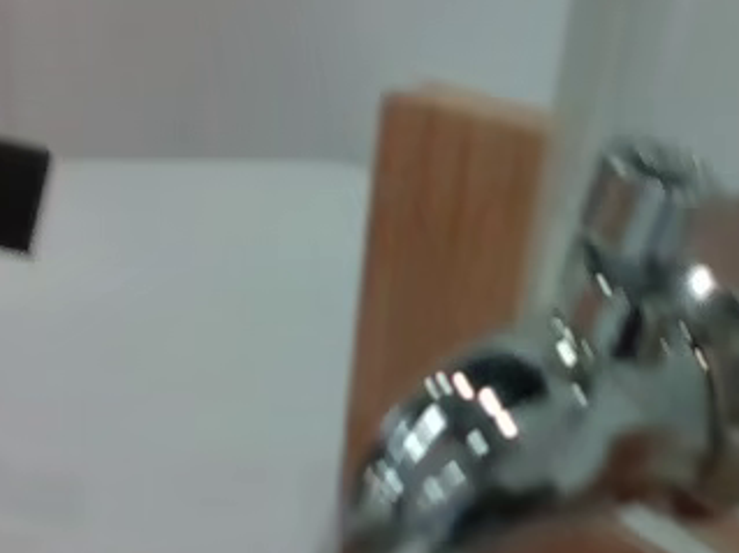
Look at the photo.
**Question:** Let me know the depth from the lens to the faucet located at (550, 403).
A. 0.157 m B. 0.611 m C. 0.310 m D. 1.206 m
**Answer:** A

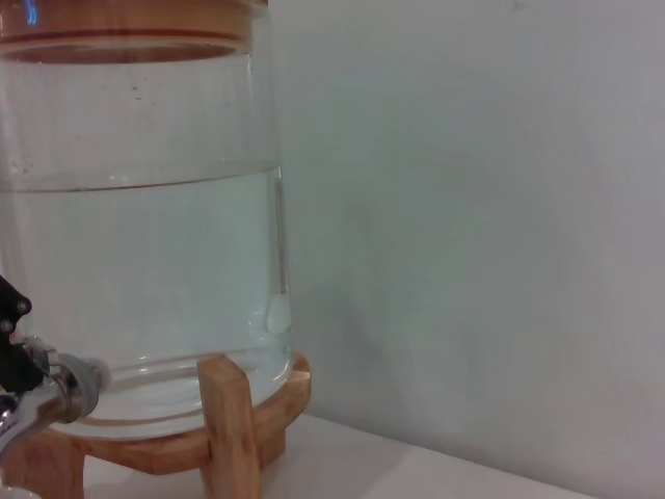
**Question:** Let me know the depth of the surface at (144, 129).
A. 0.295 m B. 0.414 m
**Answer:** A

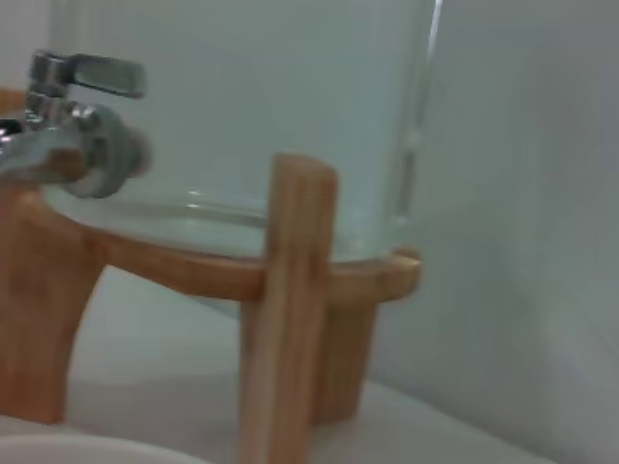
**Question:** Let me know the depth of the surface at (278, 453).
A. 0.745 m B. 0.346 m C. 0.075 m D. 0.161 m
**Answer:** B

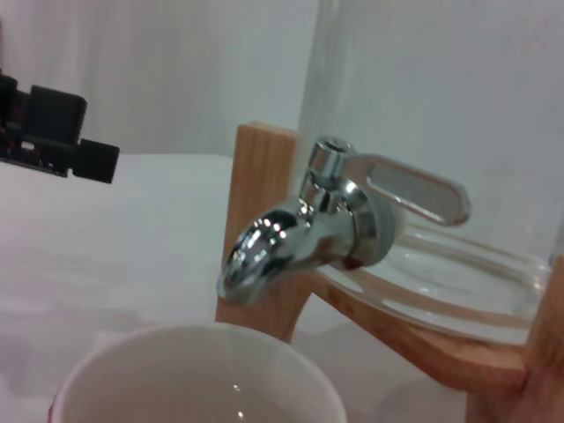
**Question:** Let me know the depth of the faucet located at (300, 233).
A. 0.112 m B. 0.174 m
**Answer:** B

